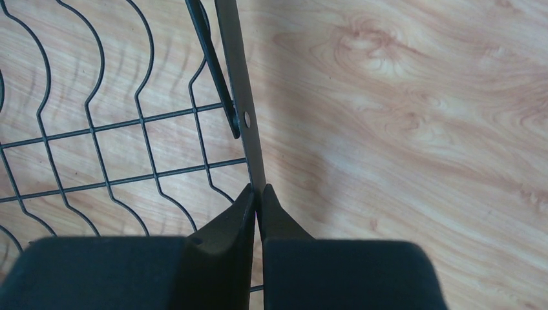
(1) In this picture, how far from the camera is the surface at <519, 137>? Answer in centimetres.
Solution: 17.8 cm.
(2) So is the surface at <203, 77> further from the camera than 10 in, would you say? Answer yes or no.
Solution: No.
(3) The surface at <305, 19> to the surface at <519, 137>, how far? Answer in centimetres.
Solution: 15.8 cm.
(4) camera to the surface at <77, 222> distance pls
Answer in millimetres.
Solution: 222 mm.
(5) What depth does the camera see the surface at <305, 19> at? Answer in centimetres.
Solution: 17.7 cm.
